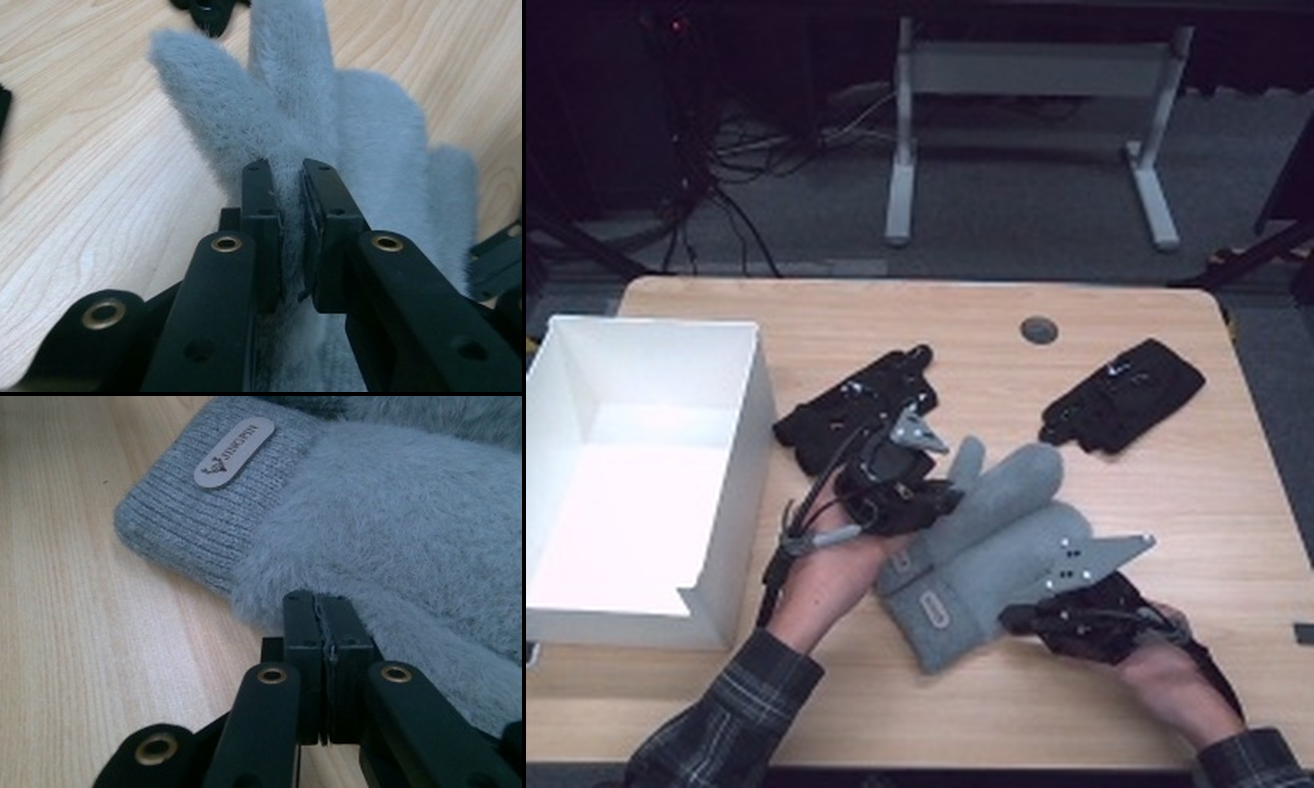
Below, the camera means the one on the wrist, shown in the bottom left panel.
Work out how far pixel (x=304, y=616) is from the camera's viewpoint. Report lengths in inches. 3.4 inches.
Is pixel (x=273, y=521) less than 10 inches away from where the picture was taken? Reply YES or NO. YES.
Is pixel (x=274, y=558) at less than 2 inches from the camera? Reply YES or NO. NO.
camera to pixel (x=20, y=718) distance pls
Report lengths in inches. 5.0 inches.
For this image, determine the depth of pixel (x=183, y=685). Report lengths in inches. 4.8 inches.
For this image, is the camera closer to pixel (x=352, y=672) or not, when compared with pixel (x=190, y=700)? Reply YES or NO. YES.
